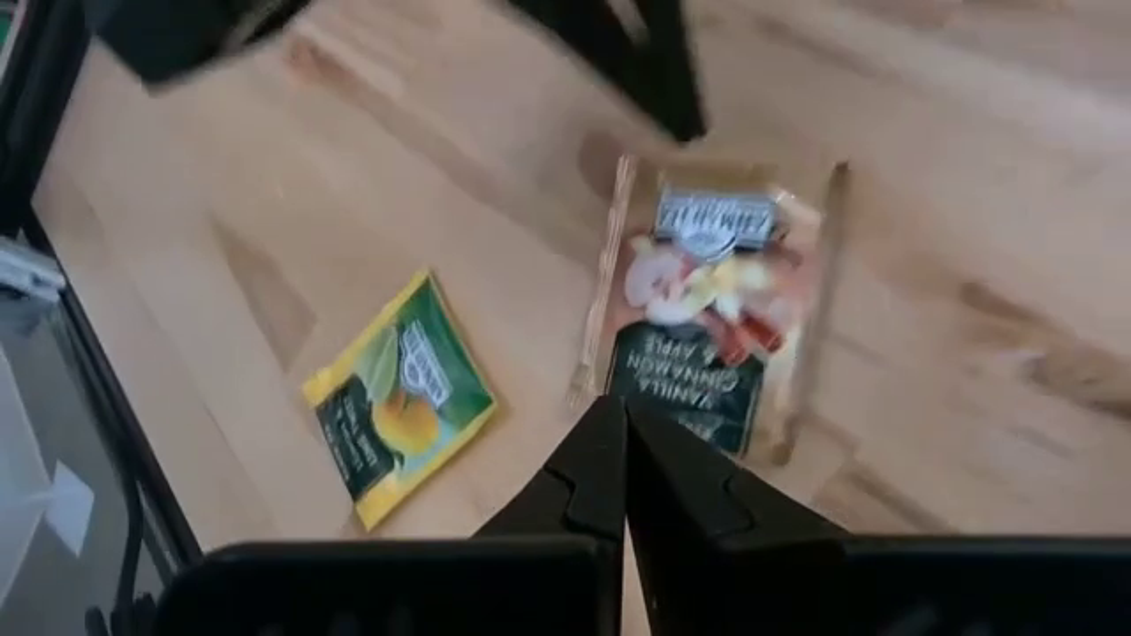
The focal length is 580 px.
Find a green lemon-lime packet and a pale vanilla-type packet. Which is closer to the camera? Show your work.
Green lemon-lime packet: at (402, 400), depth: about 20.7 cm
Pale vanilla-type packet: at (713, 280), depth: about 15.1 cm
Compare the depths: 15.1 < 20.7
Answer: pale vanilla-type packet
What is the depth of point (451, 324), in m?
0.201
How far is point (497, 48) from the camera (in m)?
0.206
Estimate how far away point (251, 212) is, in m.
0.278
